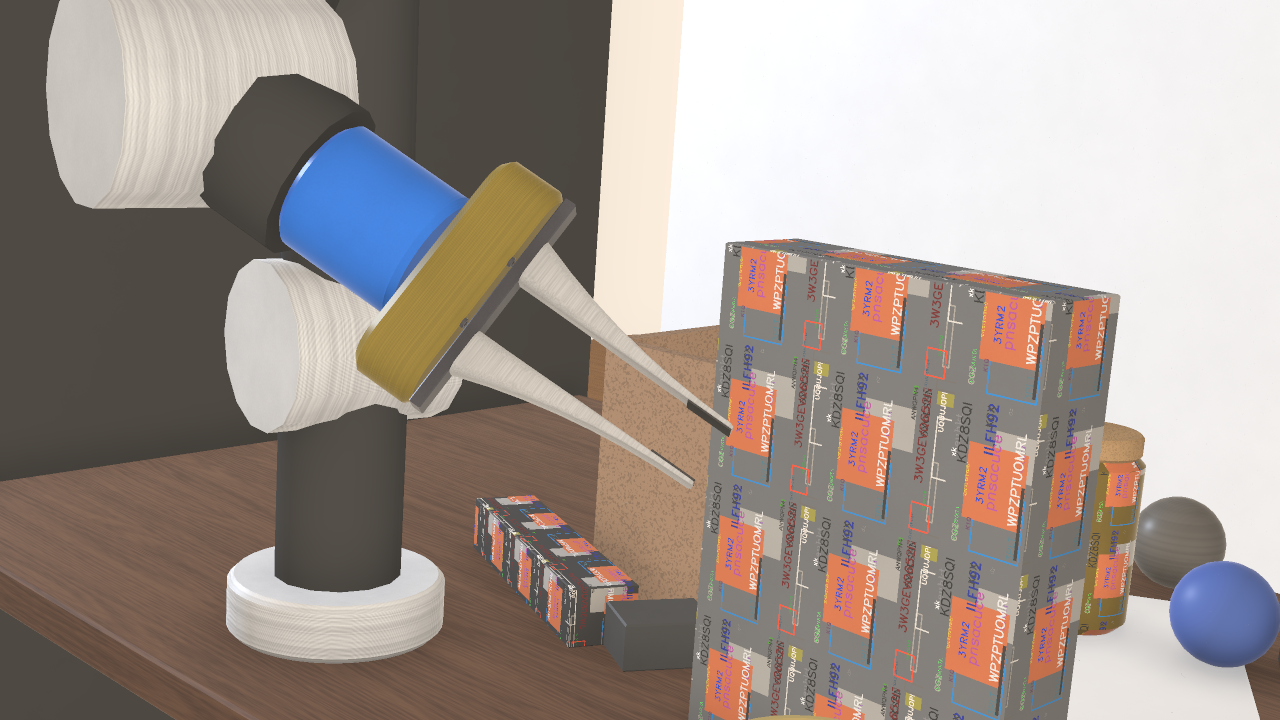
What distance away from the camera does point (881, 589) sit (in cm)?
78.1

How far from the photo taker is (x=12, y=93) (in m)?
1.193

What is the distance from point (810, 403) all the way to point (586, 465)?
2.042ft

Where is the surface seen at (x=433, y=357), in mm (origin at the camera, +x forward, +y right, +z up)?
(693, -89, 1)

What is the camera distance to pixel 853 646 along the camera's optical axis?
0.796 m

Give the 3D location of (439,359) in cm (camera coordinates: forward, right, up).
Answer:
(70.3, -8.7, 0.0)

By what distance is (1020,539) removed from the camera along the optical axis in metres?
0.722

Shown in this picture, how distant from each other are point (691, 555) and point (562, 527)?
0.346 feet

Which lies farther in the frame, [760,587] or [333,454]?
[333,454]

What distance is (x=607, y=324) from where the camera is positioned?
70.6 centimetres

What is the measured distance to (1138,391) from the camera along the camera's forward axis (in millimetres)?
1398

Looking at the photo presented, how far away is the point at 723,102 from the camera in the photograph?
1.693 m

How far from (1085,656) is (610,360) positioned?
0.359 metres

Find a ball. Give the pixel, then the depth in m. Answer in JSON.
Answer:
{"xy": [1224, 614], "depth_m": 0.995}

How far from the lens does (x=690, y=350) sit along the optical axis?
3.671ft

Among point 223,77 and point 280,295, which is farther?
point 280,295

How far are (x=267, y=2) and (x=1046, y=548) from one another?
1.413 feet

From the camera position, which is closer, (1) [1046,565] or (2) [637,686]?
(1) [1046,565]

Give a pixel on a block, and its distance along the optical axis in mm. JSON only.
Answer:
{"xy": [651, 633], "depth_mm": 951}
